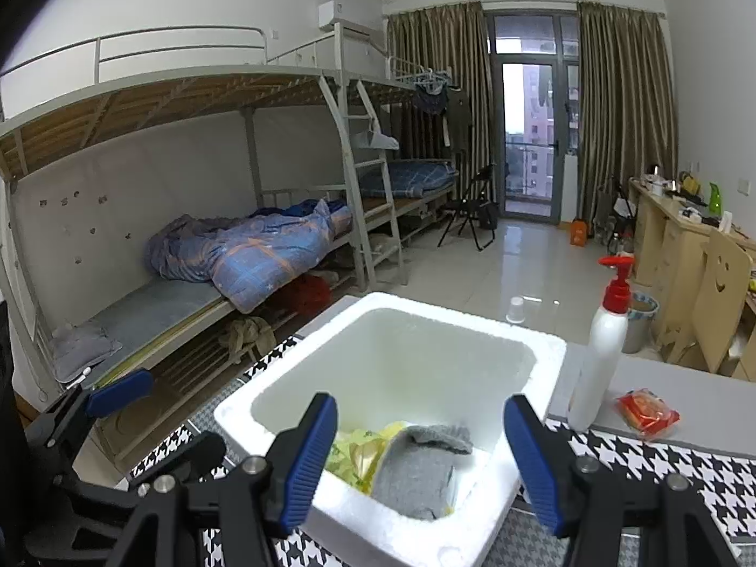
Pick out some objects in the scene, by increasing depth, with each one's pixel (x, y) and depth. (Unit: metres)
gray cloth: [413, 477]; 0.235 m
yellow plastic bag: [353, 457]; 0.246 m
white pump bottle: [609, 327]; 0.274 m
red snack packet: [646, 413]; 0.312 m
blue plaid blanket: [247, 260]; 1.265 m
gray trash bin: [643, 308]; 1.475 m
gray cloth: [430, 102]; 2.467 m
black folding chair: [476, 203]; 2.941 m
gray cloth: [458, 113]; 3.030 m
blue plaid blanket: [409, 178]; 3.193 m

